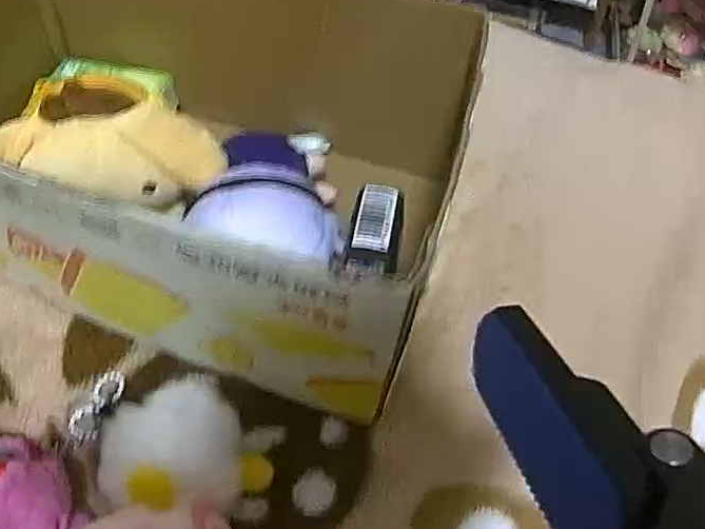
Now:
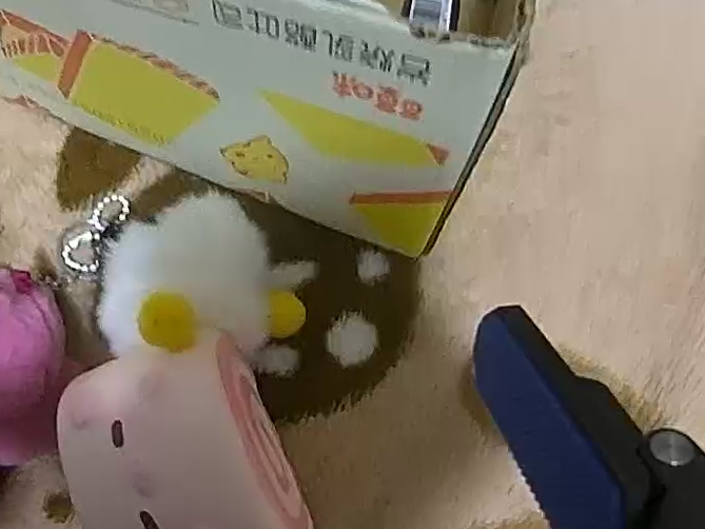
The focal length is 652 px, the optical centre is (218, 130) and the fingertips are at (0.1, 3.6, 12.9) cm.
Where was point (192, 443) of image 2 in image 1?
out of view
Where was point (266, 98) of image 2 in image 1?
[227, 312]
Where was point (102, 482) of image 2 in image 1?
out of view
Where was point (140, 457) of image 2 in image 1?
out of view
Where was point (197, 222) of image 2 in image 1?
[176, 408]
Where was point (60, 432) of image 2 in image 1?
out of view
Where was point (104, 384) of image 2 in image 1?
out of view
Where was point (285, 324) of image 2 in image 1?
[255, 481]
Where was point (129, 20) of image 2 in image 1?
[113, 249]
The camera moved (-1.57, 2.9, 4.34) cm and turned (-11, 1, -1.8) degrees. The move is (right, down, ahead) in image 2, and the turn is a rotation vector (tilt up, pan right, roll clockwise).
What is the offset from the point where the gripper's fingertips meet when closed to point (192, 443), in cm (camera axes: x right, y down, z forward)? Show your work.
Same point in image 1: out of view, so can't triangulate
Depth: about 15.3 cm
Right of the camera: about -0.7 cm
Down from the camera: about 8.0 cm
Offset = (right, down, depth) - fingertips = (-0.7, 8.0, 15.3) - (0.1, 3.6, 12.9) = (-0.8, 4.4, 2.4) cm
Between the fingers? no
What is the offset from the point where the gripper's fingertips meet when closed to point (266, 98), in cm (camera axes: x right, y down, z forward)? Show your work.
Same point in image 1: (227, 312)
Lens distortion: too large to triangulate
Depth: about 18.4 cm
Right of the camera = (x - centre x) * depth / focal length = (266 - 218) * 18.4 / 652 = 1.4 cm
Down from the camera = (y - centre y) * depth / focal length = (98 - 130) * 18.4 / 652 = -0.9 cm
Offset = (right, down, depth) - fingertips = (1.4, -0.9, 18.4) - (0.1, 3.6, 12.9) = (1.3, -4.5, 5.5) cm
Between the fingers? no
